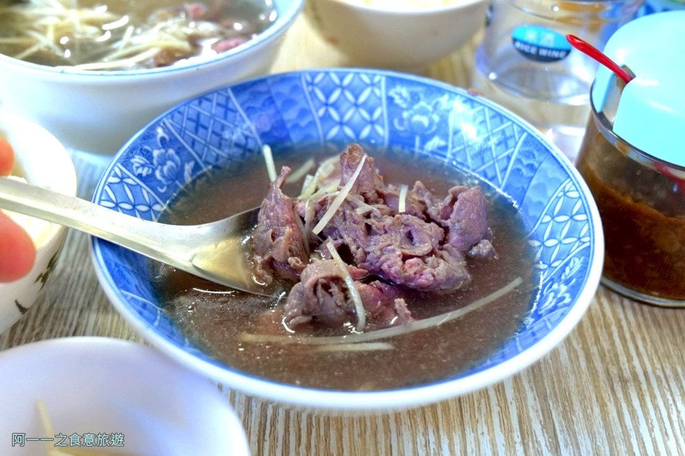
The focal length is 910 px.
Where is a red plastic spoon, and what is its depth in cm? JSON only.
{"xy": [598, 57], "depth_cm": 27.6}
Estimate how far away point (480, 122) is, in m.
0.327
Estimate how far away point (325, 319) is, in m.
0.269
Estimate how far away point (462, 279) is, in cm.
28.2
